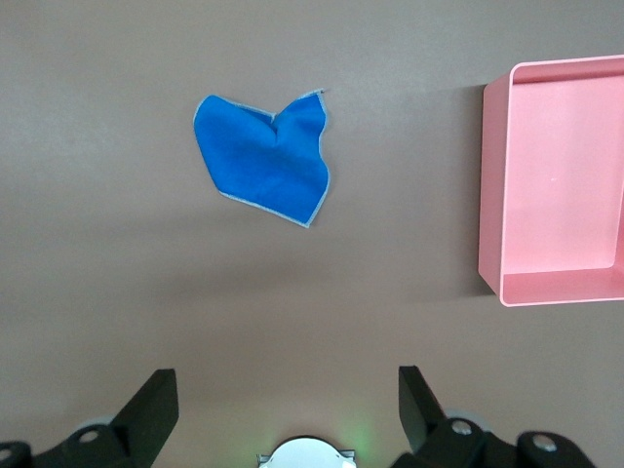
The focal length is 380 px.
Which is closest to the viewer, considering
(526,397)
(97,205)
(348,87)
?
(348,87)

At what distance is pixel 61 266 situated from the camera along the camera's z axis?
0.641m

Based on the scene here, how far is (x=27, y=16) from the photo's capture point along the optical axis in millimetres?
547

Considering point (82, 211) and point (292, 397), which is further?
point (292, 397)

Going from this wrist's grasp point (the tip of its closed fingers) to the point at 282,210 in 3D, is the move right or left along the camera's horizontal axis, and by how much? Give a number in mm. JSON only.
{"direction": "left", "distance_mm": 40}

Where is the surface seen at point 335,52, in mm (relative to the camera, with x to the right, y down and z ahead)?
(32, -268, 549)

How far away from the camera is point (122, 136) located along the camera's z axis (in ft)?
1.923

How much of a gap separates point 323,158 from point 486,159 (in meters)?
0.244

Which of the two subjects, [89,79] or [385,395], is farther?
[385,395]

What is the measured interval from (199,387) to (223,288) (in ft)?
0.673

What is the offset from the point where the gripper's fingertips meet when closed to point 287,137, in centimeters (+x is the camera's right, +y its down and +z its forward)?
(-2.7, -19.7, 36.5)

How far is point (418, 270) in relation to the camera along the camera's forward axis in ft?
2.055

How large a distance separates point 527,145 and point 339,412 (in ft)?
1.832

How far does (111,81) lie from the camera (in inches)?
22.30

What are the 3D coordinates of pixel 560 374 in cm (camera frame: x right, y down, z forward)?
(43.9, 24.9, 66.7)

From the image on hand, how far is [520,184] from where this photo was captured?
58.7cm

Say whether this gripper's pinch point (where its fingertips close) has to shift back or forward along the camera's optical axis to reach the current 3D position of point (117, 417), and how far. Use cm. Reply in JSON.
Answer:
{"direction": "back", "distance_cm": 5.0}

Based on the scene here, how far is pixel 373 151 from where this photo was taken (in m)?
0.582

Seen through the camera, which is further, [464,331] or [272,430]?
[272,430]

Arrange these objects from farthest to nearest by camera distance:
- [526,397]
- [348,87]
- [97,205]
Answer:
[526,397]
[97,205]
[348,87]

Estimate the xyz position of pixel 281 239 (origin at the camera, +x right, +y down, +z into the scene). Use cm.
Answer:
(-5.4, 0.6, 62.0)

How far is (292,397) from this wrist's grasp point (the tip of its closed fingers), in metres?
0.580

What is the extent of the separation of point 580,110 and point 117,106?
27.57 inches

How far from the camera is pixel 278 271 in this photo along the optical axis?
634 mm

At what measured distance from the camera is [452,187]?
0.592 metres

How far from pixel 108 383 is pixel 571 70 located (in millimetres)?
899

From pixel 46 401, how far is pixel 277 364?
0.451 meters
